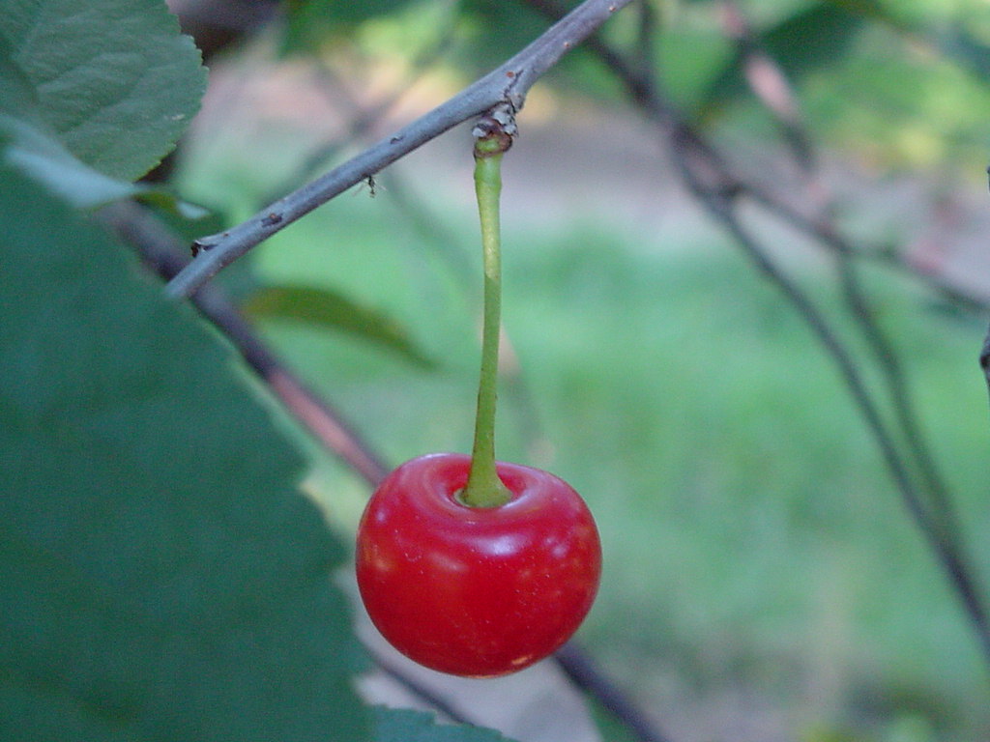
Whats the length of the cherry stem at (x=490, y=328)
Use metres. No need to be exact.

0.03m

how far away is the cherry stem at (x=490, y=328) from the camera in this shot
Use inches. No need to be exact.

5in

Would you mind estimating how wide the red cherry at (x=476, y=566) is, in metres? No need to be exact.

0.02m

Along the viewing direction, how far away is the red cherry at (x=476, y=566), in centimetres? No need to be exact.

14cm

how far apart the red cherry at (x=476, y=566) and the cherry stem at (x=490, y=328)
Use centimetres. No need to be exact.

2cm

